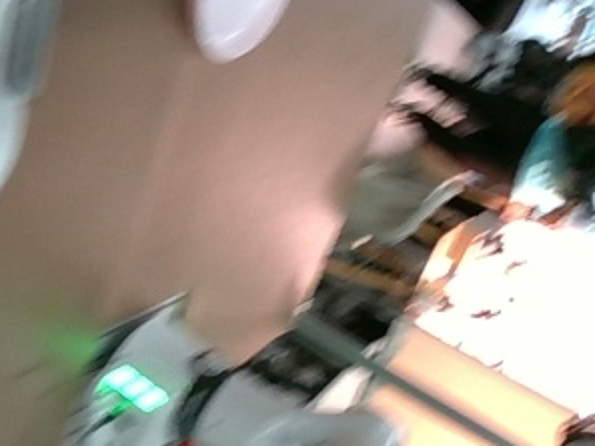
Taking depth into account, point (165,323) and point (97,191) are 28 centimetres apart.
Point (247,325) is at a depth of 146 centimetres.
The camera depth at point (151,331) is 106 centimetres.
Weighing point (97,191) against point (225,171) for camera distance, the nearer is point (97,191).
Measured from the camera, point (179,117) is 92 centimetres away.
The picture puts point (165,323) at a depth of 107 centimetres.
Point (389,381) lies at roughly 152 centimetres from the camera.
